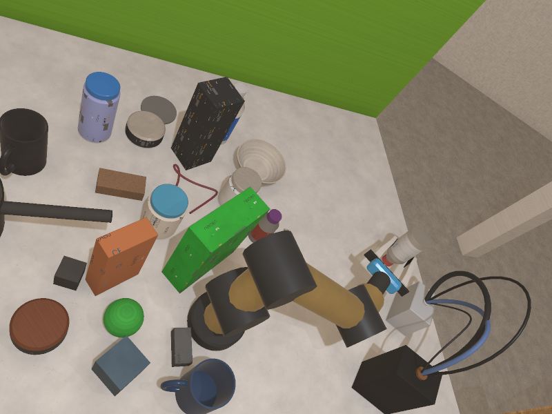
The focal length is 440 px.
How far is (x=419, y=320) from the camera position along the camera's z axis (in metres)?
0.992

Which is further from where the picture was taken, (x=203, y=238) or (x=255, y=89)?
(x=255, y=89)

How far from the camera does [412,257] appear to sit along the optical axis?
106.7 cm

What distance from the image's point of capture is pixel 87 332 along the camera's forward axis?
75.6 centimetres

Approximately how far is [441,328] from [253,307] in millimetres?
1876

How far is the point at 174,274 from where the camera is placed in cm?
83.6

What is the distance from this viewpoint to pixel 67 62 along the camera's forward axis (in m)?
1.021

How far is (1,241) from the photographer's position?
0.769 m

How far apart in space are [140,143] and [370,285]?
0.585 metres

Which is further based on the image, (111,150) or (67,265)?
(111,150)

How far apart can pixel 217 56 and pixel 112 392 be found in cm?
85.5

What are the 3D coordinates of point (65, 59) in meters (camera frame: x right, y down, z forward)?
(-0.490, -0.343, 1.023)

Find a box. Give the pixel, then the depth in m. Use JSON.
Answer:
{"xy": [181, 347], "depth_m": 0.788}

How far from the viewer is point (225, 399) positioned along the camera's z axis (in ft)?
2.399

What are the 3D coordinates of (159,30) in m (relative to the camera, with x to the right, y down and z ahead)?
(-0.291, -0.441, 1.095)

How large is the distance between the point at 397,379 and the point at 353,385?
0.128 m

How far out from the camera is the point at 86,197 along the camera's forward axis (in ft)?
2.878

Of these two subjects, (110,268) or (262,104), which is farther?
(262,104)

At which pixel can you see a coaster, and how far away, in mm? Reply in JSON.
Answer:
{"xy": [159, 108], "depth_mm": 1068}

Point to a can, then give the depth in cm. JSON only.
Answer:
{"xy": [145, 129], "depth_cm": 97.9}
